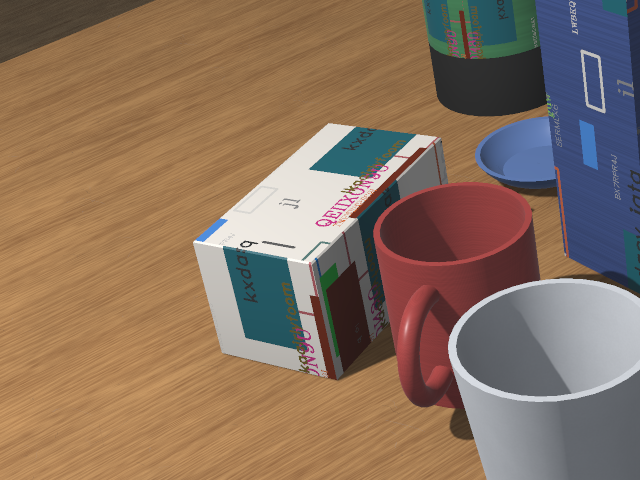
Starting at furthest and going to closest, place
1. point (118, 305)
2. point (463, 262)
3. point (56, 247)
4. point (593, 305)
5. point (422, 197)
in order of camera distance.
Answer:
point (56, 247), point (118, 305), point (422, 197), point (463, 262), point (593, 305)

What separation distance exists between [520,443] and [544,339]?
0.216 ft

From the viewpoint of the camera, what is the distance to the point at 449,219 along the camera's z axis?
0.722m

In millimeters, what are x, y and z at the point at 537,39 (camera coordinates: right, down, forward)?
(133, -123, 918)

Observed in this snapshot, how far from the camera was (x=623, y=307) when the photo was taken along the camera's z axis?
0.564 metres

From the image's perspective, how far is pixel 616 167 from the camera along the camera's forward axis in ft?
2.354

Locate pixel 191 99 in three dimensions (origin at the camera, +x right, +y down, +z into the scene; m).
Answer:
(-0.089, -0.098, 1.045)

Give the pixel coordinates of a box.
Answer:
[313, 249]

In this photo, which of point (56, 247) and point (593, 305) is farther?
point (56, 247)

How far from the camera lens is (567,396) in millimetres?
516

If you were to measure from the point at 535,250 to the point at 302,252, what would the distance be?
0.357 ft

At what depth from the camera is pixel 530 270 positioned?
26.63 inches

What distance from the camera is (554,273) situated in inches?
30.58

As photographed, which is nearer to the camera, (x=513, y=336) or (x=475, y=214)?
(x=513, y=336)

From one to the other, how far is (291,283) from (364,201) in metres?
0.059

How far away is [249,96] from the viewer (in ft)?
3.385

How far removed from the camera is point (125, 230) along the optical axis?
90.0cm

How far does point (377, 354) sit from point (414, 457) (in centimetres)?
8.4
